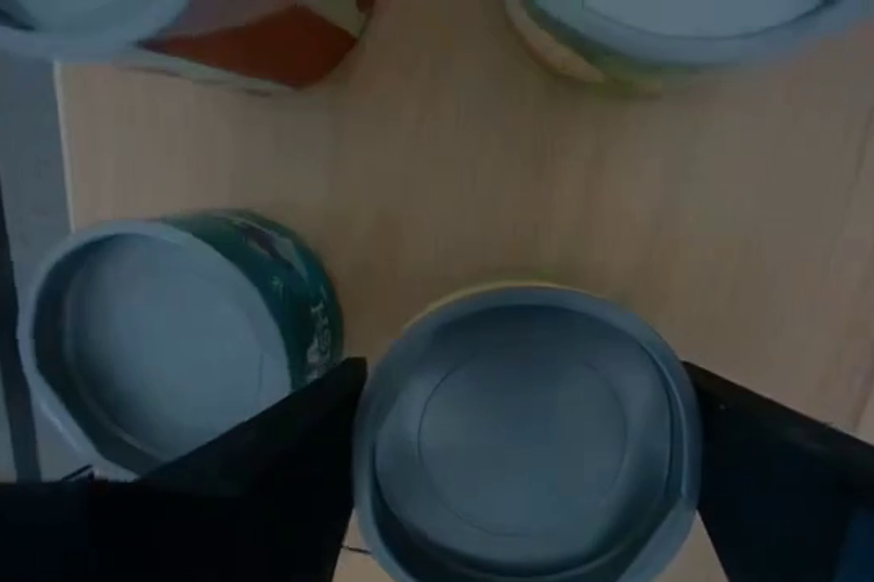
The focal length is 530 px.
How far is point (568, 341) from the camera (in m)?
0.099
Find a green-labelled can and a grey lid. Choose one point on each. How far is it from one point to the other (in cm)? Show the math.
Green-labelled can: at (172, 352), depth ~ 11.9 cm
Grey lid: at (519, 432), depth ~ 10.2 cm
Offset across the image ~ 7.9 cm
Depth offset = 11.9 - 10.2 = 1.7 cm
Distance = sqrt(offset across the image**2 + depth offset**2) = sqrt(7.9**2 + 1.7**2) = 8.1 cm
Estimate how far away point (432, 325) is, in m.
0.093
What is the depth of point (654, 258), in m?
0.158
